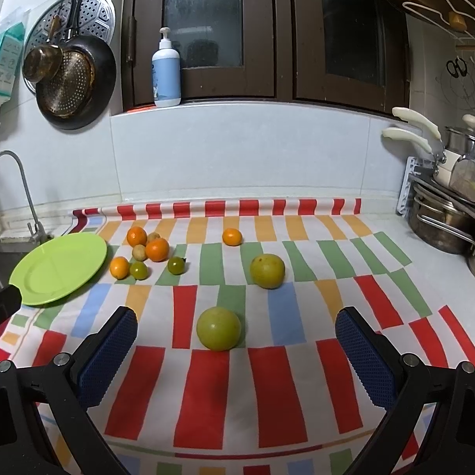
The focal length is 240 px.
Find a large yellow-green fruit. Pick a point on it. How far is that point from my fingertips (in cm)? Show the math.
Where the fingertips would meet: at (238, 301), depth ≈ 12.9 cm
Large yellow-green fruit: at (266, 267), depth ≈ 31.8 cm
Forward = object depth − fingertip depth = 31.8 − 12.9 = 18.9 cm
Right of the fingertips ≈ 3.9 cm
Down from the fingertips ≈ 0.7 cm
Total distance = √(forward² + right² + down²) = √(18.9² + 3.9² + 0.7²) = 19.3 cm
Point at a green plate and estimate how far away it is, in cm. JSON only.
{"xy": [64, 262], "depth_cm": 37.8}
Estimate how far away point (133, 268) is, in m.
0.35
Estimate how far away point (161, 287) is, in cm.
34.0
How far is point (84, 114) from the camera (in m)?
0.40
